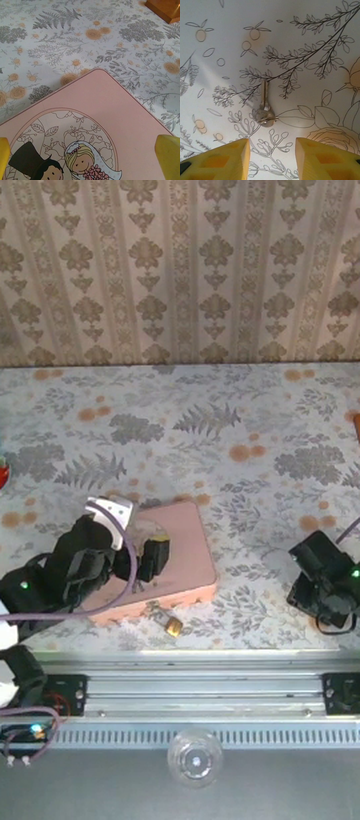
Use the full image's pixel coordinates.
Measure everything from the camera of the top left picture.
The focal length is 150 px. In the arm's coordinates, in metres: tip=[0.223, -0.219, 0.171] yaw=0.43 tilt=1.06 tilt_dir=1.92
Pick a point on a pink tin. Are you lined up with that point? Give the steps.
Pink tin: at (115, 112)
Spot straight below the gripper: (72, 161)
Gap right in the picture ≈ 0.054 m
Gap up in the picture ≈ 0.057 m
Picture right, in the arm's axes = (cos(yaw), sin(yaw)) = (cos(0.43), sin(0.43)) = (0.909, 0.417)
Picture up, in the arm's axes = (-sin(yaw), cos(yaw)) = (-0.417, 0.909)
Move = gap right * picture right + gap up * picture up = 0.054 * (0.909, 0.417) + 0.057 * (-0.417, 0.909) = (0.025, 0.074) m
Target = tip + move = (0.223, -0.219) + (0.025, 0.074) = (0.248, -0.145) m
Distance to move = sqrt(0.025^2 + 0.074^2) = 0.078 m
Lined up (within 0.02 m)? 0.078 >= 0.02, so no
